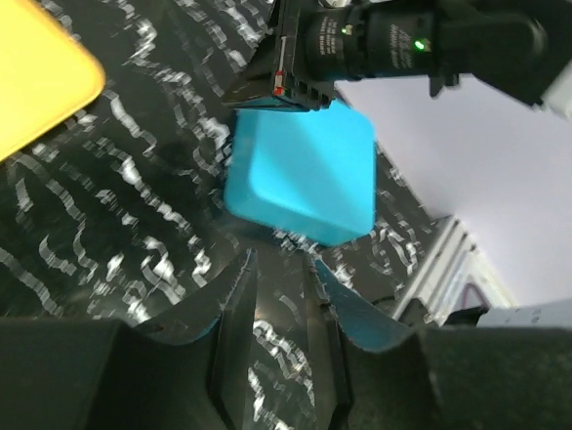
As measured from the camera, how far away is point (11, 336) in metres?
0.033

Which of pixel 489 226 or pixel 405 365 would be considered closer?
pixel 405 365

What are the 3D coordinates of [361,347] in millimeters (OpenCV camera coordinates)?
(12, 20, 59)

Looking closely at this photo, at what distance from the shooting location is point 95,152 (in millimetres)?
392

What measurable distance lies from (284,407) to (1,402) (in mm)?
440

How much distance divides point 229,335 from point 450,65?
242 mm

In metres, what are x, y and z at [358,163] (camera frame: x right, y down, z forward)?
(0.096, -0.068, 0.504)

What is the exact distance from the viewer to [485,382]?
31 mm

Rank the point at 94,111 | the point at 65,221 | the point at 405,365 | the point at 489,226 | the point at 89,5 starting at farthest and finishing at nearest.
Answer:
the point at 489,226 > the point at 89,5 > the point at 94,111 > the point at 65,221 > the point at 405,365

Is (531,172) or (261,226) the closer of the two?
(261,226)

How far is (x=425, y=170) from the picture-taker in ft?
2.289

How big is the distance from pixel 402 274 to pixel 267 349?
0.266m

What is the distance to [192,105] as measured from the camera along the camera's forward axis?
0.475 meters

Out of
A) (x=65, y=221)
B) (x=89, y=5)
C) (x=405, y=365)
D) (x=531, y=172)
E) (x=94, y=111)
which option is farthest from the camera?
(x=531, y=172)

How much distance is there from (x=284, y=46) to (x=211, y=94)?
0.215 metres

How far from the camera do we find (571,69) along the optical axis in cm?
22.0

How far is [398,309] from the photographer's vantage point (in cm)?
56.6

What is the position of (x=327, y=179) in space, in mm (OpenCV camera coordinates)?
(51, -43, 466)

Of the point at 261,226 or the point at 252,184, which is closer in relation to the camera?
the point at 252,184

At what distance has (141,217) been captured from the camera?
39.8 centimetres

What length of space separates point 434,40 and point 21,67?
0.384 m

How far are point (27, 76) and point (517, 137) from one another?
2.120ft

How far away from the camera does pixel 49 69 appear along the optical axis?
0.388 m
